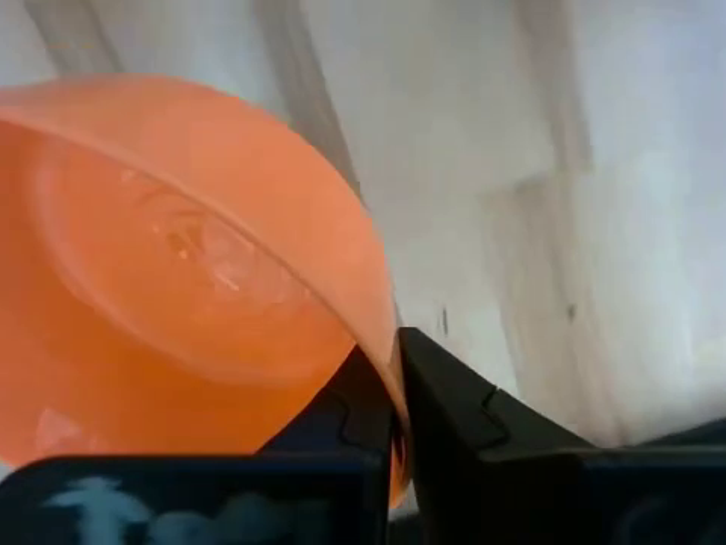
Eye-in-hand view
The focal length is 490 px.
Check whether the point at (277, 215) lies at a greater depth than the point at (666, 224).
No

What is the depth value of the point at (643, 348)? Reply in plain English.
24.1 cm from the camera.

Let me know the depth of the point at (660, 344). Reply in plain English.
It's about 24.1 cm away.

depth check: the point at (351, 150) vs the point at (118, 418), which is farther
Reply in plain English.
The point at (351, 150), by depth.

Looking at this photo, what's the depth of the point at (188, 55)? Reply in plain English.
19.5 cm.

